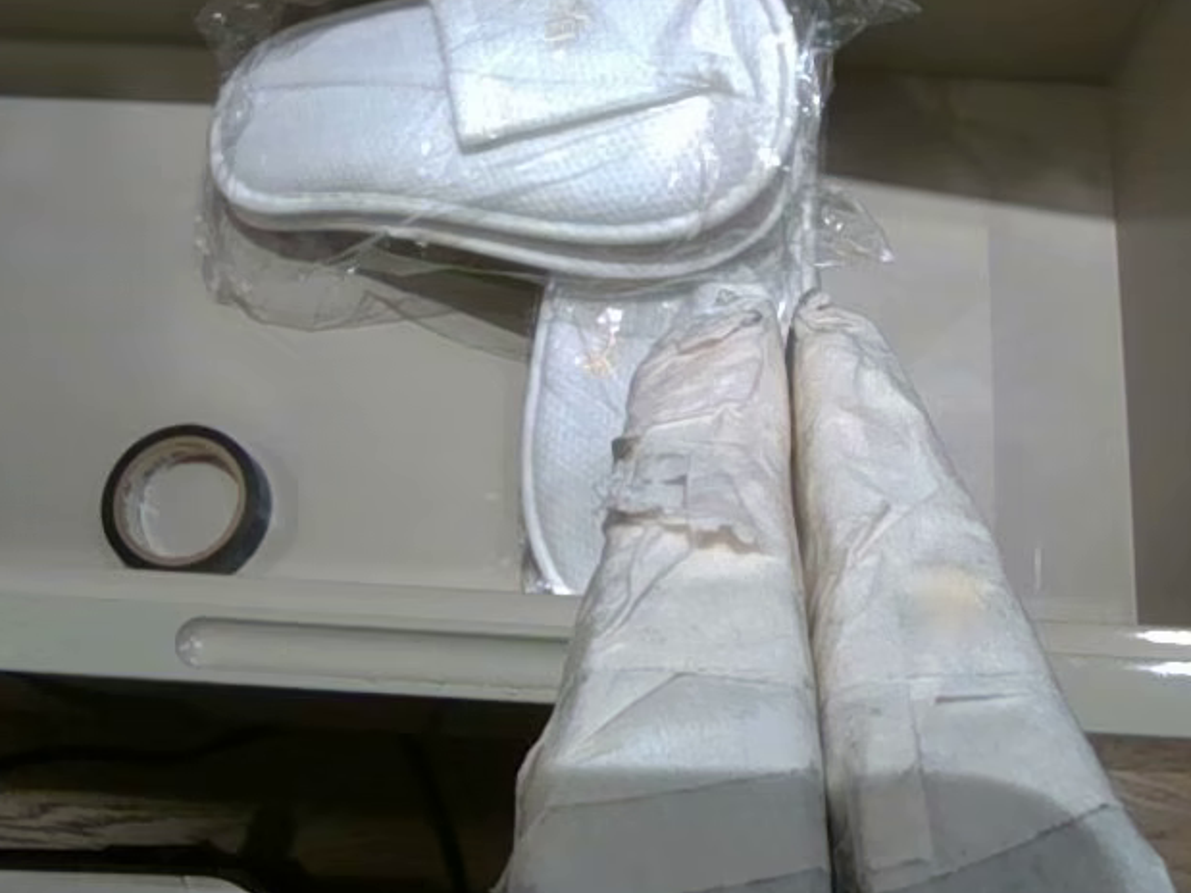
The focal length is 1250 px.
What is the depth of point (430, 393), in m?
0.519
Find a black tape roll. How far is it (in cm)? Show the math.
Pixel: (176, 445)
Endpoints: (102, 498), (270, 498)
Size in the image = 270 - 102 = 168 px
Physical size ≈ 6.7 cm
Depth = focal length × physical size / size in the image = 1250 × 6.7 / 168 = 49.9 cm
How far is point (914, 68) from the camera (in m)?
0.551
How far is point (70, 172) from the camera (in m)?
0.547
